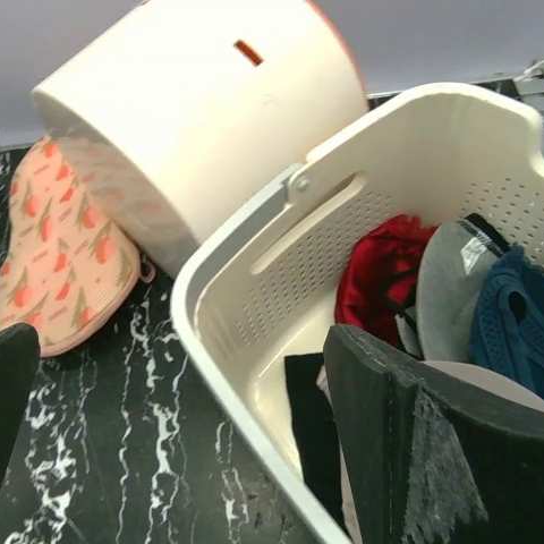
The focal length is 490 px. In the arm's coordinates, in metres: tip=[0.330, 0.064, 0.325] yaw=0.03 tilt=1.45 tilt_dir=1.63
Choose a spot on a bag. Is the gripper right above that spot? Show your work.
Bag: at (66, 255)
Spot straight below the gripper: (241, 431)
Offset right in the picture: about -0.197 m
Offset up in the picture: about 0.236 m
Picture right, in the arm's axes = (cos(yaw), sin(yaw)) = (cos(0.03), sin(0.03)) = (1.000, 0.030)
Picture up, in the arm's axes = (-sin(yaw), cos(yaw)) = (-0.030, 1.000)
Move = offset right * picture right + offset up * picture up = -0.197 * (1.000, 0.030) + 0.236 * (-0.030, 1.000) = (-0.204, 0.230) m
Target = tip + move = (0.330, 0.064) + (-0.204, 0.230) = (0.126, 0.294) m
Length of the move = sqrt((-0.204)^2 + 0.230^2) = 0.307 m
Lined up (within 0.02 m)? 0.307 >= 0.02, so no
